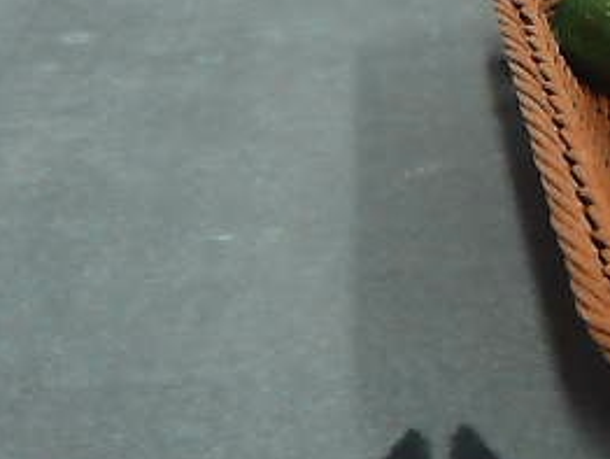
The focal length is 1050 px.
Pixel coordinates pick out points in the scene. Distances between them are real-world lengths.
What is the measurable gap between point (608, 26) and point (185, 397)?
215 mm

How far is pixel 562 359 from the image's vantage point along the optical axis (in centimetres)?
30.9

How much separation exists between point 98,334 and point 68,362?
14 mm

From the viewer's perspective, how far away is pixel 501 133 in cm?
42.4

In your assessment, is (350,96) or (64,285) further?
(350,96)

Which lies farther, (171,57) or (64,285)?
(171,57)

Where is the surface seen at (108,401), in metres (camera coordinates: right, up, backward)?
(-0.056, -0.050, -0.317)

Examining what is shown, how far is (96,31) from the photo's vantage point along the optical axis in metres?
0.549

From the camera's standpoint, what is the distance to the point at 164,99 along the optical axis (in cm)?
47.8

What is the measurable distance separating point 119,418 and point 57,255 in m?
0.092

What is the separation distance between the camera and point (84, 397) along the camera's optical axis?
1.047 ft

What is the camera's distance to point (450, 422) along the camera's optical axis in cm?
29.3

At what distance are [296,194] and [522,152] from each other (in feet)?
0.297

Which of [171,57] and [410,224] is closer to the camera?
[410,224]

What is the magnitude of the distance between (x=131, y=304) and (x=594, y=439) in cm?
15.7

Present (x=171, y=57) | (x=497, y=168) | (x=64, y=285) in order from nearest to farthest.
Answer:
1. (x=64, y=285)
2. (x=497, y=168)
3. (x=171, y=57)

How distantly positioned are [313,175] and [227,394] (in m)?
0.123

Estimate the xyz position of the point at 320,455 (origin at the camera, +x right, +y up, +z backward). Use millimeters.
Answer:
(4, -61, -289)

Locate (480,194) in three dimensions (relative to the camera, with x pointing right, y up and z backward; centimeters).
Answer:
(6.5, 1.3, -38.9)

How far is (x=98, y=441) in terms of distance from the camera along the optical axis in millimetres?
304

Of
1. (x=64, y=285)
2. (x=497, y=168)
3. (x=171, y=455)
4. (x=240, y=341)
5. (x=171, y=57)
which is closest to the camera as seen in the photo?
(x=171, y=455)

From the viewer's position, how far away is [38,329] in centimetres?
34.8

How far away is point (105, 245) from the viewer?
0.385 m
